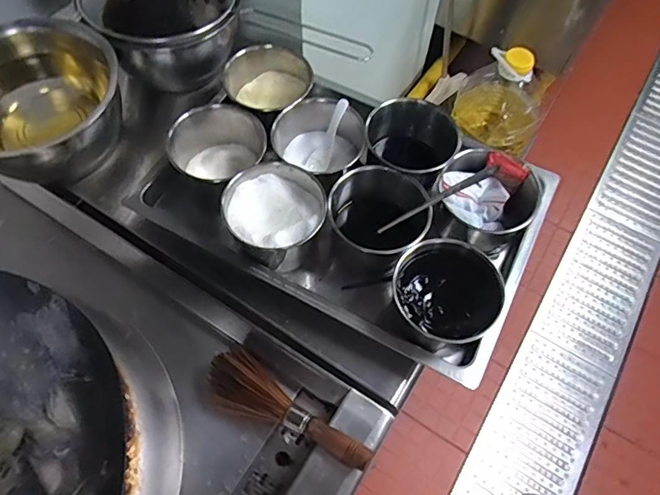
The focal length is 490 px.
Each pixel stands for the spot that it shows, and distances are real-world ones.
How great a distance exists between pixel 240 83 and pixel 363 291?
409mm

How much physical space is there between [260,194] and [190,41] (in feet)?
1.006

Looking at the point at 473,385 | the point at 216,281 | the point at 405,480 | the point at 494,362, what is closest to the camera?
the point at 473,385

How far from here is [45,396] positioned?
1.971 ft

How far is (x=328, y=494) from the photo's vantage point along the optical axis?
660mm

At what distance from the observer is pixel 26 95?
82.2 cm

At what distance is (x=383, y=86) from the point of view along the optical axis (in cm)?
154.2

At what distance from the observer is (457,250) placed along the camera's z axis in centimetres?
73.4

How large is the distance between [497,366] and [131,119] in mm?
1251

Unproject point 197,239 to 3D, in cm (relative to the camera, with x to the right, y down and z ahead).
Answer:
(-20.7, -1.2, 76.8)

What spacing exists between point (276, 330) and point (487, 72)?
1110 mm

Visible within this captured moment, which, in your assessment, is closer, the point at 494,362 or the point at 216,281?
the point at 216,281

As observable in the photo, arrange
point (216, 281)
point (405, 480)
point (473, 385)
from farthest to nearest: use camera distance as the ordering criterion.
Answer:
point (405, 480) → point (216, 281) → point (473, 385)

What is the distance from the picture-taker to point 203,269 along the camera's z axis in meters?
0.774

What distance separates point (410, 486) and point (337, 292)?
0.869 meters

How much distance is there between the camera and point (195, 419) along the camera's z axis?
0.738 meters

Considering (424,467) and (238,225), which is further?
(424,467)

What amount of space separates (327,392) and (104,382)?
1.023 ft

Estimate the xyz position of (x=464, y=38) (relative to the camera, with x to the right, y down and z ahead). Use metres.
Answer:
(0.430, -0.666, 1.574)

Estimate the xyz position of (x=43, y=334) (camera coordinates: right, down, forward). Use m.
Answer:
(-0.359, 0.110, 0.620)

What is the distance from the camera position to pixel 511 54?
4.341 ft

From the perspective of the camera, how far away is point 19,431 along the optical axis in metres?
0.569

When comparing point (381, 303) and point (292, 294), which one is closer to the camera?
point (292, 294)
